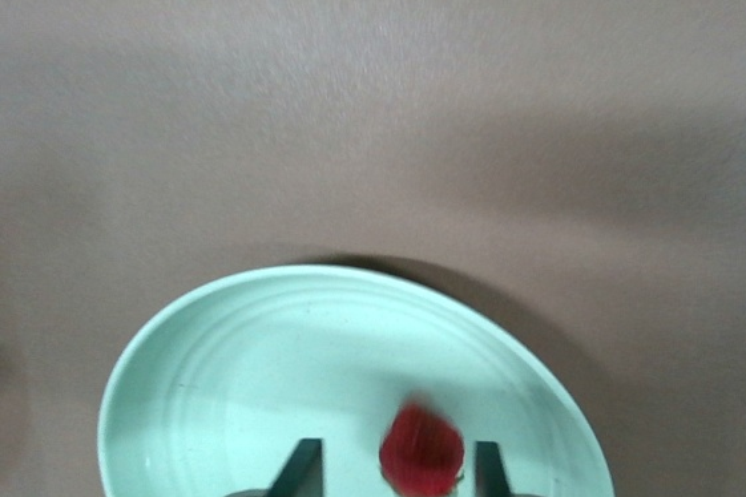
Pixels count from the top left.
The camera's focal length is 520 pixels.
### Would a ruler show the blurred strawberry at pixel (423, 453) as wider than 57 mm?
No

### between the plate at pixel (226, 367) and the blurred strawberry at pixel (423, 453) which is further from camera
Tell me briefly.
The more distant is the plate.

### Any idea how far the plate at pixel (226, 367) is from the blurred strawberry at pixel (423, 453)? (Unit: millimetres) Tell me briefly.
About 91 mm, straight-line.

